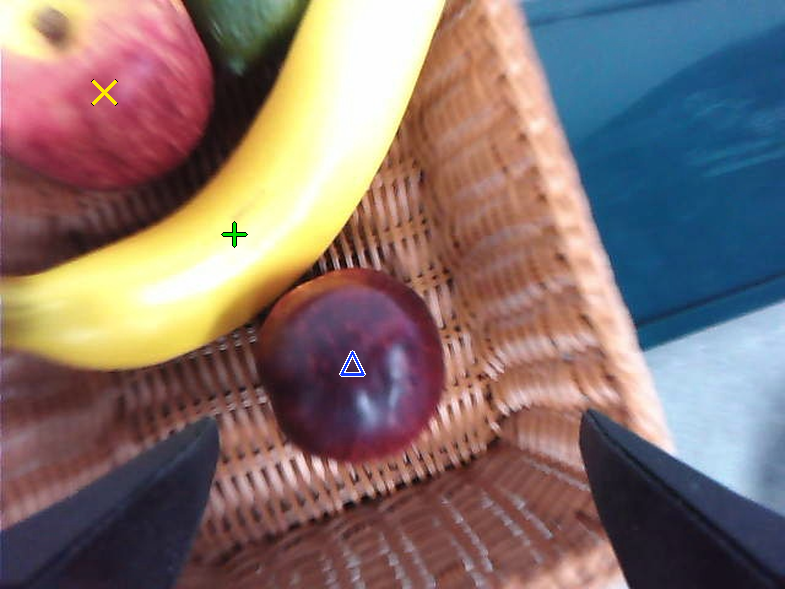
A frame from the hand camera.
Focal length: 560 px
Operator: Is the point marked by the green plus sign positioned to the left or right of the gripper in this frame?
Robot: Left
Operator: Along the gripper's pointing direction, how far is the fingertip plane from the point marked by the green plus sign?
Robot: Approx. 0.059 m
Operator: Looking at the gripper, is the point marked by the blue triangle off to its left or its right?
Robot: Left
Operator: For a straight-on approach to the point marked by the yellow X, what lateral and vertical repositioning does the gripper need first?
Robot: 0.080 m to the left, 0.069 m up
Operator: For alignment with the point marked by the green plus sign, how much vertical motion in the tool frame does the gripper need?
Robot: 0.029 m up
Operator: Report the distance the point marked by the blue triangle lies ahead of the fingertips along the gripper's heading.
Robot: Approx. 0.031 m
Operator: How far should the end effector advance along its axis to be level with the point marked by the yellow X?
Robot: Approx. 0.053 m
